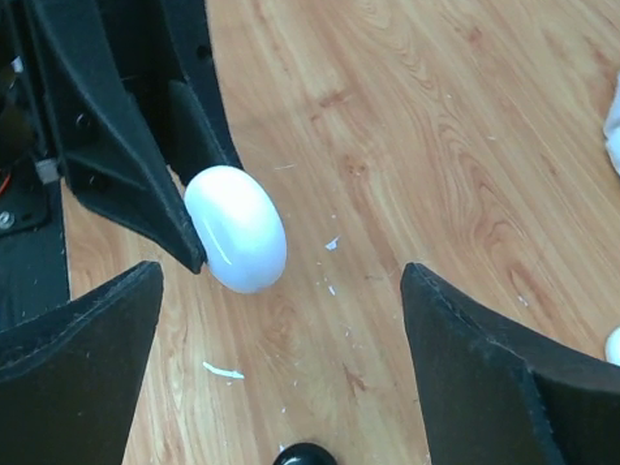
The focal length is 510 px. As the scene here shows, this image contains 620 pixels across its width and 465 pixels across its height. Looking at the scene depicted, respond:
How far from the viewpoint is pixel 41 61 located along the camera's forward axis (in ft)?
0.610

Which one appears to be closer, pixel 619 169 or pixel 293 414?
pixel 293 414

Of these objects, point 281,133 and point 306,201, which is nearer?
point 306,201

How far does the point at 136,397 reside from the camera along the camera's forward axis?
13.0cm

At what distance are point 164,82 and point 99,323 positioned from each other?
143mm

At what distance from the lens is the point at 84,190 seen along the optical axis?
223 millimetres

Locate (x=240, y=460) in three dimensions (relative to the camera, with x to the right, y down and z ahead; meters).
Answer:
(-0.049, 0.160, 0.362)

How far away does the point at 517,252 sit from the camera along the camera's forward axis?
16.84 inches

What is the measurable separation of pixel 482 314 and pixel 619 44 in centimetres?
57.0

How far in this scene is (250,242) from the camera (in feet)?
0.568

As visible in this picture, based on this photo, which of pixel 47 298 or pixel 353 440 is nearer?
pixel 353 440

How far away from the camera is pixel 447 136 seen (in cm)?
49.0

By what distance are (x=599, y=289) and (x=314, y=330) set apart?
231 mm

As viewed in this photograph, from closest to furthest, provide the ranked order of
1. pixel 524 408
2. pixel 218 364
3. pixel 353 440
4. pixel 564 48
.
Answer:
pixel 524 408 → pixel 353 440 → pixel 218 364 → pixel 564 48

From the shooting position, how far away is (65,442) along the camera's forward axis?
91 millimetres

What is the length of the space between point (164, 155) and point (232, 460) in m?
0.231

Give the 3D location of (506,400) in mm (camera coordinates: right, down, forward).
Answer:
(30, 25, 78)

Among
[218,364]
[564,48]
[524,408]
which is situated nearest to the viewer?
[524,408]

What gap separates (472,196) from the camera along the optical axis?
0.456 m

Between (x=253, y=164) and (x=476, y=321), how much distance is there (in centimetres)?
40.3

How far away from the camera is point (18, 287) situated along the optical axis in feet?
1.412

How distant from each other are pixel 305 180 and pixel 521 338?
1.275 feet

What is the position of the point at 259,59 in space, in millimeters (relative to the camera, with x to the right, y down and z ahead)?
(-56, -192, 553)
